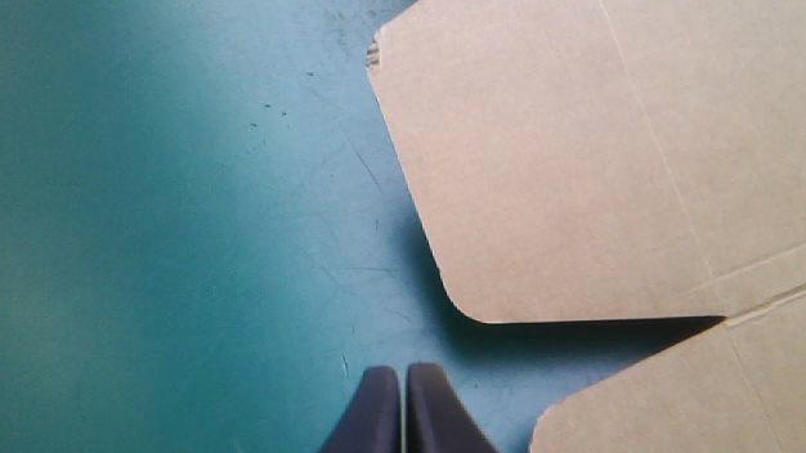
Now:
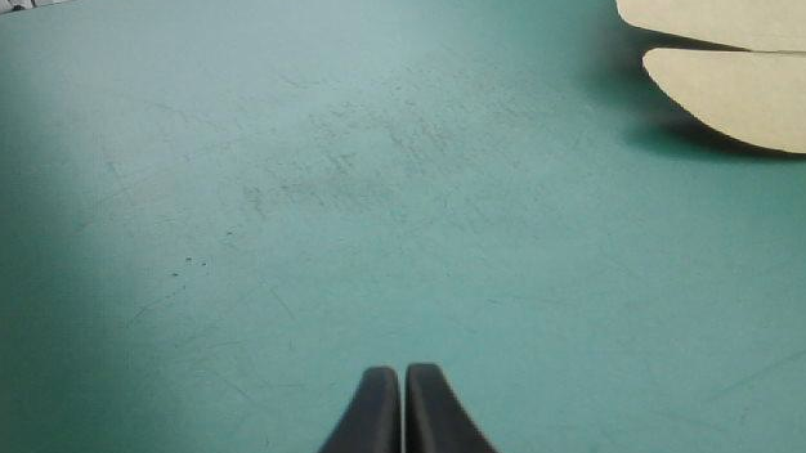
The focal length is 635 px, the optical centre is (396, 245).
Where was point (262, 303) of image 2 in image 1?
[346, 170]
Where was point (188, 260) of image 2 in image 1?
[266, 109]
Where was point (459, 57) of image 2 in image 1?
out of view
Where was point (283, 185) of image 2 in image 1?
[371, 11]
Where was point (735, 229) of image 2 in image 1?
out of view
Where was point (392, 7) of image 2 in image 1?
out of view
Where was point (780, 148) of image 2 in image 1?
out of view
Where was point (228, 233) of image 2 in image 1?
[308, 76]
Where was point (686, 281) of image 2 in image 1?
out of view
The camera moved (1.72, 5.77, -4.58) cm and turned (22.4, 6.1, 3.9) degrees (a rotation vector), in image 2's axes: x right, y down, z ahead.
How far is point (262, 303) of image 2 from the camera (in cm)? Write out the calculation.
Same point in image 1: (346, 170)
Lens distortion: small
With the camera's turn undone = (346, 170) rotated by (-22.4, -6.1, -3.9) degrees = (277, 430)
Shift in y = 430 − 303 = 127 px
Pixels from centre = 430 − 245 = 185 px
Depth = (focal length × move down − pixels from centre × move ahead) ÷ shift = (635 × 5.77 − 185 × (-4.58)) ÷ 127 = (3663.95 − (-847.3)) ÷ 127 = 4511.25 ÷ 127 = 35.5 cm
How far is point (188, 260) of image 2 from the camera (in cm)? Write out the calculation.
Same point in image 1: (266, 109)
Lens distortion: small
With the camera's turn undone = (266, 109) rotated by (-22.4, -6.1, -3.9) degrees = (193, 372)
Shift in y = 372 − 260 = 112 px
Pixels from centre = 372 − 245 = 127 px
Depth = (focal length × move down − pixels from centre × move ahead) ÷ shift = (635 × 5.77 − 127 × (-4.58)) ÷ 112 = (3663.95 − (-581.66)) ÷ 112 = 4245.61 ÷ 112 = 37.9 cm
